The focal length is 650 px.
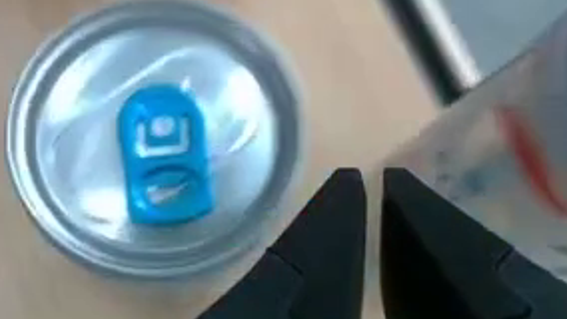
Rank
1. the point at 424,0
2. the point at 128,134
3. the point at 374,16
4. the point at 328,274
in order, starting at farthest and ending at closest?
1. the point at 424,0
2. the point at 374,16
3. the point at 128,134
4. the point at 328,274

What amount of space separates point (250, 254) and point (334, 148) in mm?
54

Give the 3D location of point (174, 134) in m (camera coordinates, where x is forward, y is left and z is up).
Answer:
(0.234, 0.038, 0.009)

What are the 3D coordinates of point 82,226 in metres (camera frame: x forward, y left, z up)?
(0.233, 0.069, -0.023)

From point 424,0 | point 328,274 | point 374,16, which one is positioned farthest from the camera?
point 424,0

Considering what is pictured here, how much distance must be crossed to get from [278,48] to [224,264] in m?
0.09

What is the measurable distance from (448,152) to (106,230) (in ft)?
0.42

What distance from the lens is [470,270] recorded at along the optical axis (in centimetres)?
7.0

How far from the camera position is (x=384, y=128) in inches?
10.61

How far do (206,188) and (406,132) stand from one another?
89mm

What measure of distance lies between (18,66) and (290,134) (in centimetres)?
10.7

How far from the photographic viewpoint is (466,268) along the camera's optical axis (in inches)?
2.79

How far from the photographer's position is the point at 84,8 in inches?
10.22

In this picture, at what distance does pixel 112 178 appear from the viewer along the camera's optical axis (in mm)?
237

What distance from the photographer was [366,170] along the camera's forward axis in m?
0.26

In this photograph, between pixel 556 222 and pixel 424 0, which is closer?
pixel 556 222

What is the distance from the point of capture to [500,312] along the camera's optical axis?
62 millimetres

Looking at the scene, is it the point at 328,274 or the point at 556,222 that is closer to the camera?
the point at 328,274

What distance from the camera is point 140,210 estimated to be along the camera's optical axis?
0.23 metres

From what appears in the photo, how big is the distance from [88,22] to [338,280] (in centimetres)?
20.0

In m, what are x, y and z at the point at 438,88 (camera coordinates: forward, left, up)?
(0.295, -0.072, 0.033)

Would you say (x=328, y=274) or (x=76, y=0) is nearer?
(x=328, y=274)

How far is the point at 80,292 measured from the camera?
0.23m
